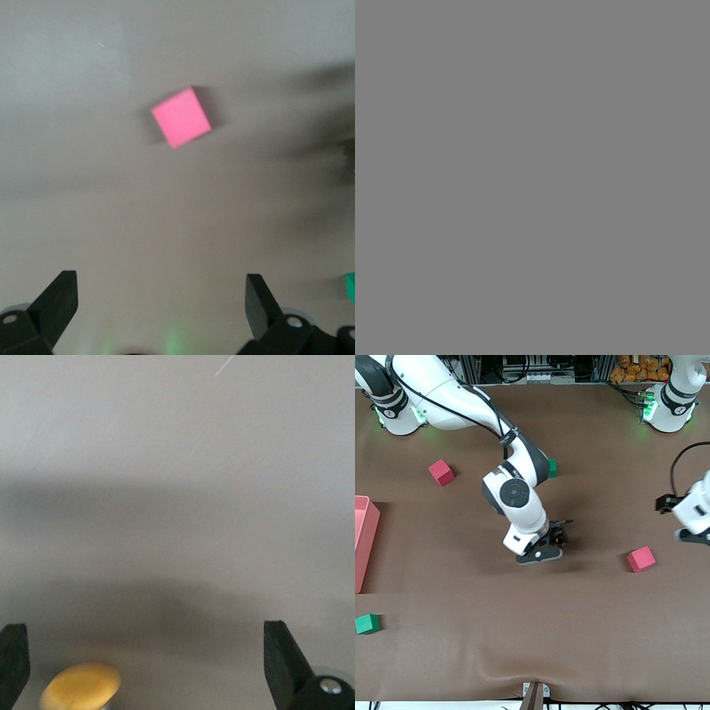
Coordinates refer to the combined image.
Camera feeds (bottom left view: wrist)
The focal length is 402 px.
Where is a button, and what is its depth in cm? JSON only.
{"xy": [79, 692], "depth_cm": 21.5}
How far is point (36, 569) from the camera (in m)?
0.243
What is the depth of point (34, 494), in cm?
24.3
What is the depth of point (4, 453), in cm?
24.7
